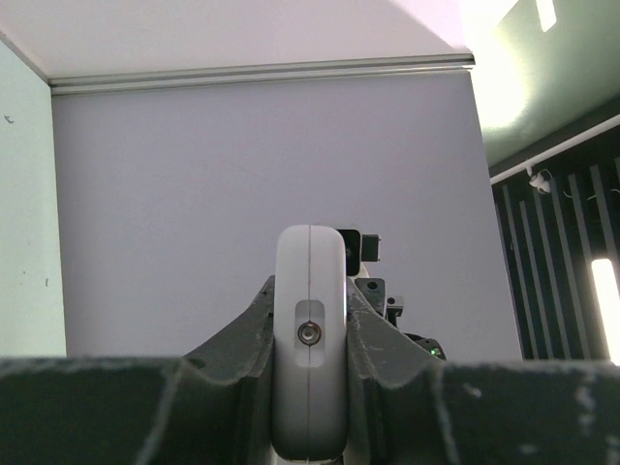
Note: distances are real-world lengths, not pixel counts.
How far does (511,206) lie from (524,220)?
0.517ft

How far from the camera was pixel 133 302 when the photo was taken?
85.6 cm

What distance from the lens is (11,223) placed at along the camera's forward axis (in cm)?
64.4

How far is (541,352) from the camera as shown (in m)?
2.54

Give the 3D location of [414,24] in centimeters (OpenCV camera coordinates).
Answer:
(21.6, -43.0, 85.4)

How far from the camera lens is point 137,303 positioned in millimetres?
857

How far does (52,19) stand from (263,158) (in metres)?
0.44

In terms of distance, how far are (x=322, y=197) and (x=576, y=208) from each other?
1.82 metres

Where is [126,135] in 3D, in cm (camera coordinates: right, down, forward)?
(-39.6, -21.0, 90.4)

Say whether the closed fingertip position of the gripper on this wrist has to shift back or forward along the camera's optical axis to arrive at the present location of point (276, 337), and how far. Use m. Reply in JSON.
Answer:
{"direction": "back", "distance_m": 0.056}

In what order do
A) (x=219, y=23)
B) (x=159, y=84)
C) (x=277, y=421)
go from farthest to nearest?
(x=159, y=84)
(x=219, y=23)
(x=277, y=421)

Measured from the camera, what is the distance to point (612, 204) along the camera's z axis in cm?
193.2

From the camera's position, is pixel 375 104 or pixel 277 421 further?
pixel 375 104

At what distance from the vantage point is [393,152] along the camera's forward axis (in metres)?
0.96

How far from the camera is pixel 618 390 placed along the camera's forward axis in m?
0.03

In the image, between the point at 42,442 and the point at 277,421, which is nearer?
the point at 42,442

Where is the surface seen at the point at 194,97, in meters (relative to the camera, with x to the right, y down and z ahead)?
(-0.257, -0.301, 0.930)

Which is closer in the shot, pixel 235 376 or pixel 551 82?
pixel 235 376

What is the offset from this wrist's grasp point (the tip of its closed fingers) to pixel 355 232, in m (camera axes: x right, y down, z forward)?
(0.036, -0.019, 0.199)

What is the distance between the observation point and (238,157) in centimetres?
92.0

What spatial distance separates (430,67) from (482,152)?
237 mm

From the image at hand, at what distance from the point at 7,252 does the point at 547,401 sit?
0.76 m

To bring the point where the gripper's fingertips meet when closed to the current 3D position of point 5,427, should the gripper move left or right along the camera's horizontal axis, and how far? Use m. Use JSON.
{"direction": "left", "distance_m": 0.024}

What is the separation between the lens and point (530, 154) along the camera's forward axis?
230.7 centimetres

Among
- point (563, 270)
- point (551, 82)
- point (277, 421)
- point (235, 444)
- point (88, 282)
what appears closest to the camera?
point (235, 444)

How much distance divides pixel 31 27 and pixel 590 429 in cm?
91.3

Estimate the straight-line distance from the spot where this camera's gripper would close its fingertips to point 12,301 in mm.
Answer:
656
